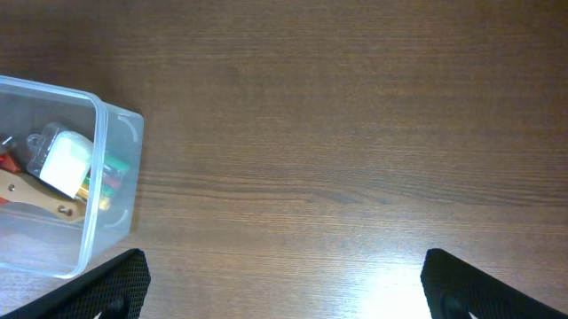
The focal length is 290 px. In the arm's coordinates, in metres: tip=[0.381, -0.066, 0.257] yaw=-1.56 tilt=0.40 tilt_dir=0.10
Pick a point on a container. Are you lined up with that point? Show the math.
Container: pixel (50, 245)
Spot straight below the gripper: (291, 180)
Error right in the picture ≈ -0.326 m
Error up in the picture ≈ -0.091 m
Picture right, in the arm's axes = (cos(yaw), sin(yaw)) = (cos(-1.56), sin(-1.56)) = (0.011, -1.000)
Picture up, in the arm's axes = (-sin(yaw), cos(yaw)) = (1.000, 0.011)
Move = error right × picture right + error up × picture up = -0.326 × (0.011, -1.000) + (-0.091) × (1.000, 0.011) = (-0.095, 0.325) m
Goal = tip + move = (0.381, -0.066) + (-0.095, 0.325) = (0.286, 0.259) m
Length of the move = √((-0.095)² + 0.325²) = 0.339 m
Lined up (within 0.02 m)? 0.339 ≥ 0.02, so no
